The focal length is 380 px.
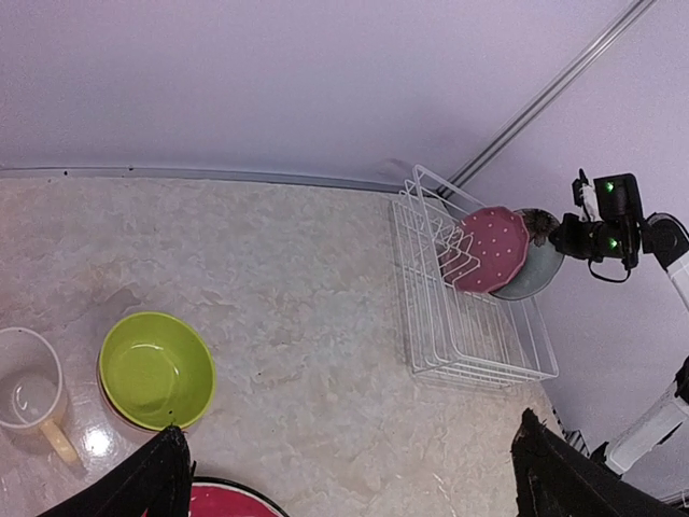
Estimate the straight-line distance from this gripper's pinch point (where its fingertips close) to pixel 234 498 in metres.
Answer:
0.296

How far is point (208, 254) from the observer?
1.605 ft

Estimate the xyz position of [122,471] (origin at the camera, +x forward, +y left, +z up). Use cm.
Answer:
(6.7, 5.1, -4.8)

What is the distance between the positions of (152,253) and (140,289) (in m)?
0.054

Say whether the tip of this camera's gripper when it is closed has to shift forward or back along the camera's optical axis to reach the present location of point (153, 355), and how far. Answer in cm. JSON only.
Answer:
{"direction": "forward", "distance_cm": 24.7}

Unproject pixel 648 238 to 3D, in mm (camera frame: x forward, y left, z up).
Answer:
(411, -420, 29)

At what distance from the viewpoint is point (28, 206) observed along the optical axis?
1.187ft

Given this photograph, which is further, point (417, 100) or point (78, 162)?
point (417, 100)

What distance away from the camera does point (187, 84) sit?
0.438m

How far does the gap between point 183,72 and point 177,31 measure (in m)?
0.063

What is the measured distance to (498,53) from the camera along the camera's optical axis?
0.611 meters

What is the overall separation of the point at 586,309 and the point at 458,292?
32.4 cm

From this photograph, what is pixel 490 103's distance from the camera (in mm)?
754

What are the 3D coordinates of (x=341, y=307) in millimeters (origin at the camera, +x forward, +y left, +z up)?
(572, 6, -73)

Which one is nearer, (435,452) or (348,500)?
(348,500)

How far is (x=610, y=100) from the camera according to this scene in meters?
0.672

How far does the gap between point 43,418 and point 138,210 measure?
0.324 m

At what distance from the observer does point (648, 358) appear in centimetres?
63.2

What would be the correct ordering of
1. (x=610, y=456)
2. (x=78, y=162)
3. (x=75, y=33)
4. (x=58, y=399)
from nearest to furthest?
(x=58, y=399) < (x=75, y=33) < (x=78, y=162) < (x=610, y=456)

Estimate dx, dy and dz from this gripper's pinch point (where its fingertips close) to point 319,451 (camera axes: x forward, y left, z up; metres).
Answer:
(0.325, 0.033, -0.182)

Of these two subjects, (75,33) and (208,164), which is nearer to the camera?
(75,33)

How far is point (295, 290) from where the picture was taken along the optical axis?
54.0 centimetres

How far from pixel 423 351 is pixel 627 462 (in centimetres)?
45.2

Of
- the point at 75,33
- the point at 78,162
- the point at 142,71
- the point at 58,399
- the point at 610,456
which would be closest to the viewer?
the point at 58,399

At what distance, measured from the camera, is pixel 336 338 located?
1.751 feet

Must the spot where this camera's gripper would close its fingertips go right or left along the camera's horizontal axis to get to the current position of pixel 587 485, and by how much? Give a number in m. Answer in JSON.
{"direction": "right", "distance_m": 0.048}

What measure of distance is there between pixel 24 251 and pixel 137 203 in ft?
0.566
